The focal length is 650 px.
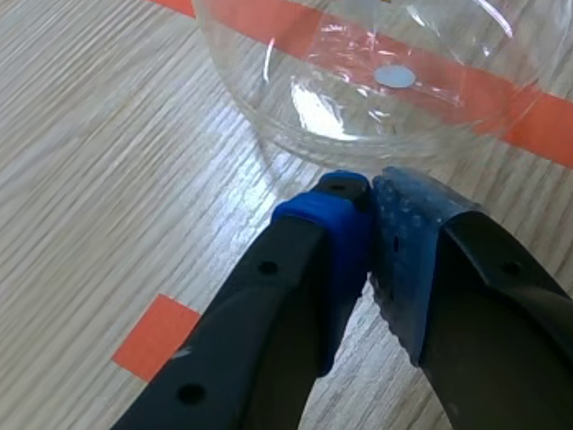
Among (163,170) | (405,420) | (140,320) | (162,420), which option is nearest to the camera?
(162,420)

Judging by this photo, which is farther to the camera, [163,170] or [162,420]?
[163,170]

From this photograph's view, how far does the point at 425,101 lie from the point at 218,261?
0.07 meters

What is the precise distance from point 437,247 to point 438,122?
85 millimetres

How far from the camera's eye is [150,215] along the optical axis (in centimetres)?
18.4

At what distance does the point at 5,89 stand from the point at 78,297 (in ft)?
0.30

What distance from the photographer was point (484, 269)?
88 millimetres

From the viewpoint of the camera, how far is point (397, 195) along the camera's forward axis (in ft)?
0.37

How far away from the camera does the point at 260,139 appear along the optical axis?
7.42 inches

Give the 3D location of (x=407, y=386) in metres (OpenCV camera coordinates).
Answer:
(0.027, 0.038, 0.144)

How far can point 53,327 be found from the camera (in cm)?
17.3

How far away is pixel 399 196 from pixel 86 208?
0.11 meters

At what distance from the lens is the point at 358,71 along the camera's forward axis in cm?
19.2

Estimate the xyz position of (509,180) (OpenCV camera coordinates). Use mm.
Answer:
(57, -9, 163)

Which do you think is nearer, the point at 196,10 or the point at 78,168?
the point at 78,168

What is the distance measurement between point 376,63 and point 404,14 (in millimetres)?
22

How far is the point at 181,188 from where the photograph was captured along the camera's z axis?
18.6 cm

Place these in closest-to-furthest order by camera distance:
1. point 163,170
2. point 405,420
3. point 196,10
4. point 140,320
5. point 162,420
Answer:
point 162,420 < point 405,420 < point 140,320 < point 163,170 < point 196,10

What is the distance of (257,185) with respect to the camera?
180 millimetres

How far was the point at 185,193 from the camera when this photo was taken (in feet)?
0.61

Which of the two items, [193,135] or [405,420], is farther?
[193,135]

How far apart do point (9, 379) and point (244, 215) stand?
72 mm

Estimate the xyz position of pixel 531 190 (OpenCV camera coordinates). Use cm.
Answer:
(6.2, -0.6, 16.0)
